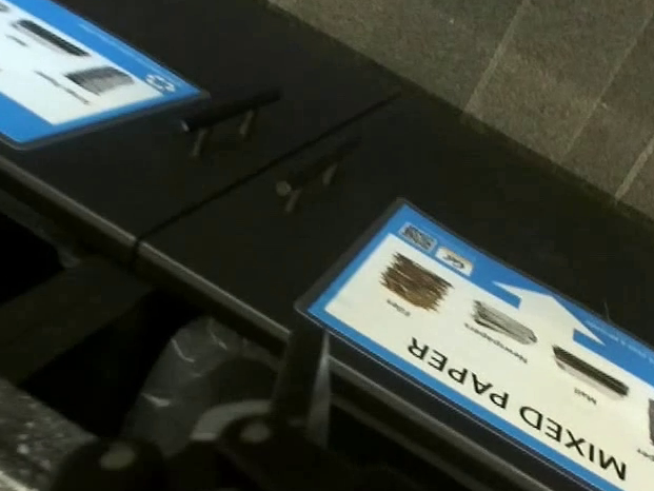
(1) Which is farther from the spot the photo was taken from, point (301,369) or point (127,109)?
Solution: Point (127,109).
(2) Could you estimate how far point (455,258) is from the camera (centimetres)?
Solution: 58.1cm.
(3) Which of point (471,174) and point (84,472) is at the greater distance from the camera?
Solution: Point (471,174).
